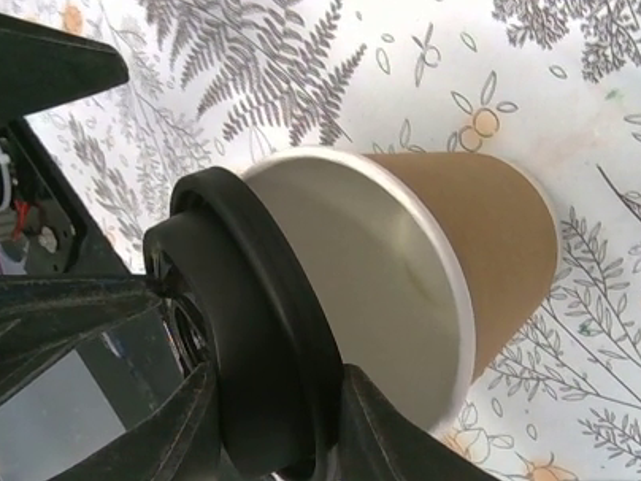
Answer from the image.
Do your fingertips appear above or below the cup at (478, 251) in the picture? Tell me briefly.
The fingertips appear below the cup at (478, 251) in the picture.
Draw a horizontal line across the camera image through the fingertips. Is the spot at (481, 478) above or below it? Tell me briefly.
The spot at (481, 478) appears below the fingertips in the camera image.
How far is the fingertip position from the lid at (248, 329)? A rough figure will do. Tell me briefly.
approx 2 cm
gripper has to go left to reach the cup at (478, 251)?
No
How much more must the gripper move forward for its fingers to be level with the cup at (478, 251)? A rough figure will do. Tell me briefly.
Close to 3 cm.
